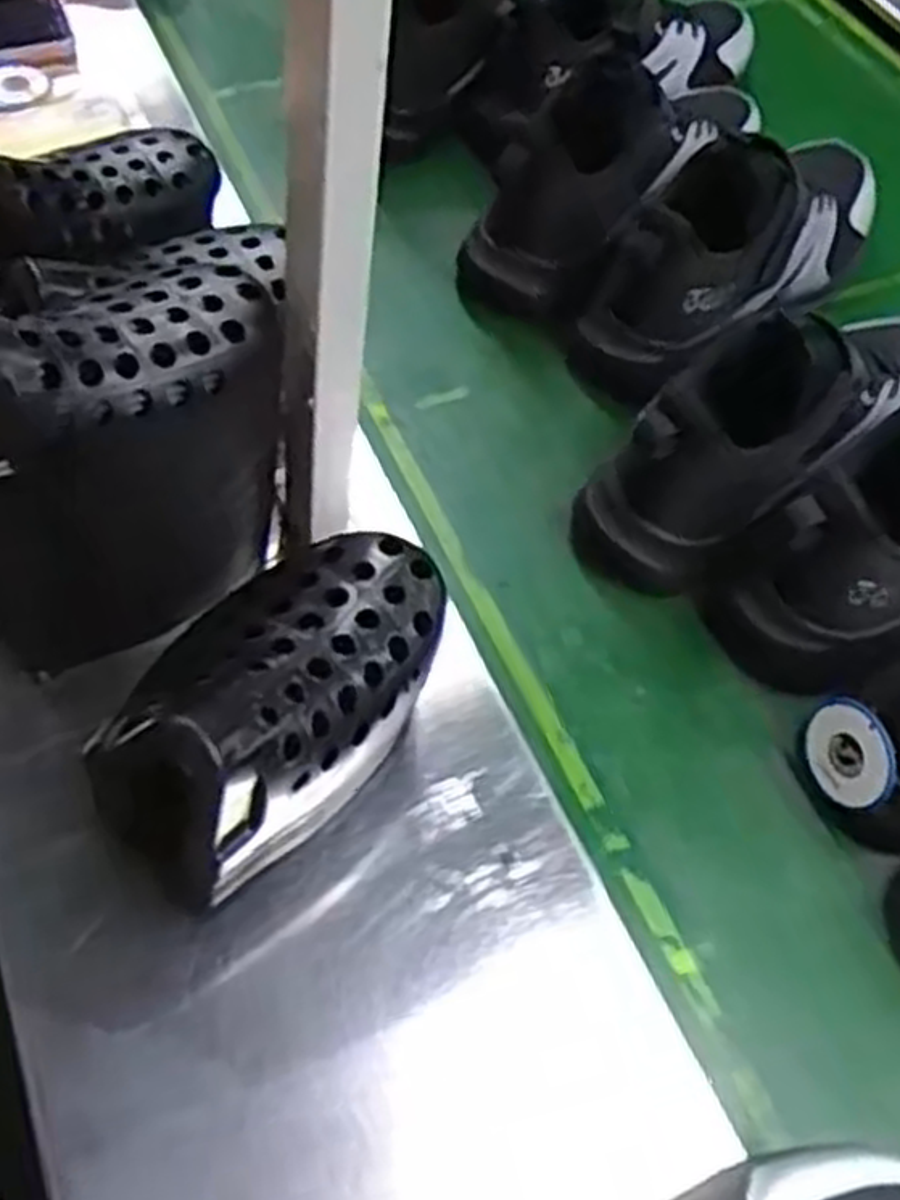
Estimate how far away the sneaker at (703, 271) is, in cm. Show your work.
Edges: (567, 358), (873, 171)
True size across the line of sight ≈ 21.4 cm
Size in the image = √((873 - 567)² + (358 - 171)²) = 359 px
Focal length ≈ 1150 px
Depth = focal length × true size / size in the image = 1150 × 21.4 / 359 = 68.6 cm
